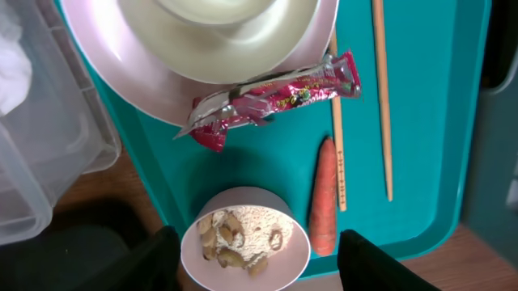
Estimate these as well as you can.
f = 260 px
What's the move from fingertips to the bowl at (229, 279), per gripper axis? Use inches. Round it. left by 1 inch; down by 7 inches; forward by 4 inches
Is the orange carrot at (322, 218) located on the left relative to the gripper in this image? (Y/N) N
Advance the TCP 3 inches along its approach direction: would it remain short of the orange carrot at (322, 218)? (Y/N) Y
